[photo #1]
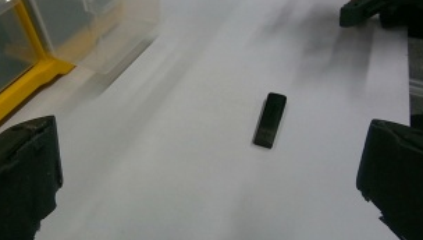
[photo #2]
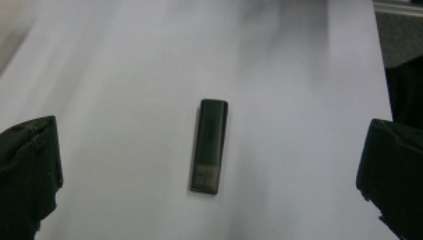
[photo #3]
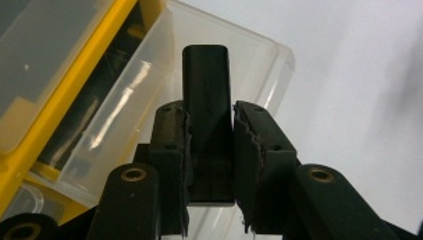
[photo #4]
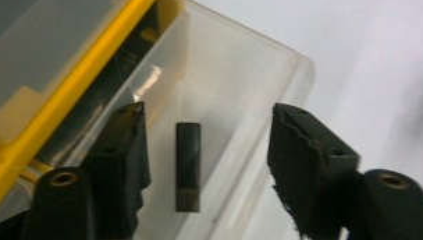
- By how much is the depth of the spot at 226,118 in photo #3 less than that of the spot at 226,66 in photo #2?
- 11.5 cm
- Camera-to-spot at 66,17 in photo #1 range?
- 25.4 cm
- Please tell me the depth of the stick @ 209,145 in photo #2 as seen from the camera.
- 18.7 cm
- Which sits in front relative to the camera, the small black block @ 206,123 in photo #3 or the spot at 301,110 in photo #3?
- the small black block @ 206,123 in photo #3
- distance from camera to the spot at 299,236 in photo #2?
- 17.0 cm
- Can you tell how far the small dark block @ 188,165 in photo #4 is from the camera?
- 19.9 cm
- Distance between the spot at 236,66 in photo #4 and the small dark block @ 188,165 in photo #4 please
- 7.1 cm
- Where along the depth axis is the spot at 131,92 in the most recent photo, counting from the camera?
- 15.0 cm
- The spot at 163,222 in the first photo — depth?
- 21.7 cm
